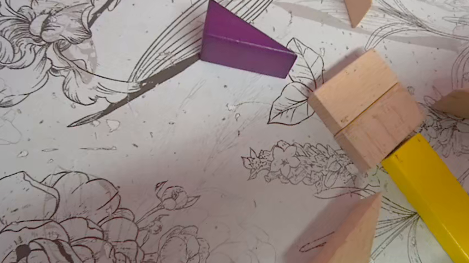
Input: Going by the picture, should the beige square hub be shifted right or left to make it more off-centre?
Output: Right.
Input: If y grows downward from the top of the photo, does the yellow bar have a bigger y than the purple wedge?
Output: Yes.
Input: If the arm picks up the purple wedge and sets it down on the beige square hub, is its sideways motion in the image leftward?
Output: No.
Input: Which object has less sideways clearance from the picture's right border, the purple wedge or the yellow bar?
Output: The yellow bar.
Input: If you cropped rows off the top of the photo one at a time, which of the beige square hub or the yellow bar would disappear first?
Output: The beige square hub.
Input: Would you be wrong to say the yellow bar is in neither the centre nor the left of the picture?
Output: No.
